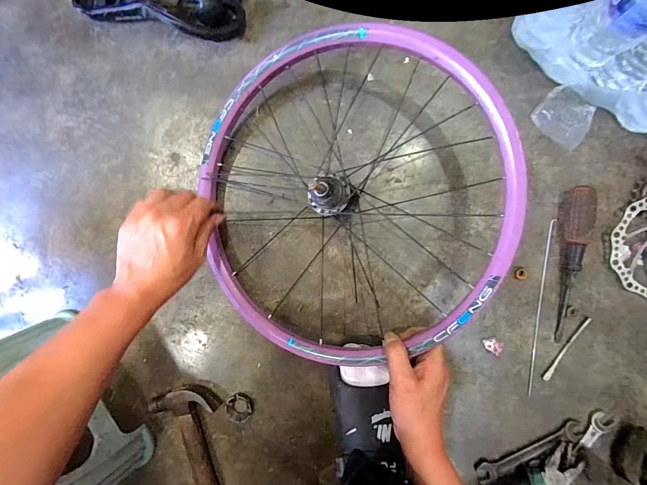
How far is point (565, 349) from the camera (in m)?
0.440
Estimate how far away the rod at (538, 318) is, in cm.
44.7
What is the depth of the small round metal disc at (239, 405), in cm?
48.8
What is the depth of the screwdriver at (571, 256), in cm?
42.3
